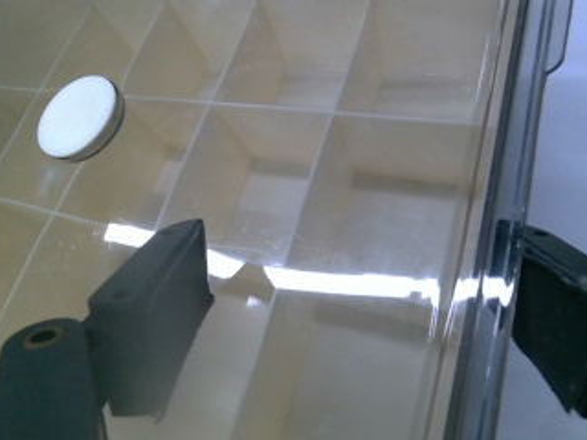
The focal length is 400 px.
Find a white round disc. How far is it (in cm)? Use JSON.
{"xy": [79, 116], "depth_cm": 14.7}
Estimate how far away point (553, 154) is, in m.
0.171
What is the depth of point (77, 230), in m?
0.186
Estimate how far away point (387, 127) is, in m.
0.155
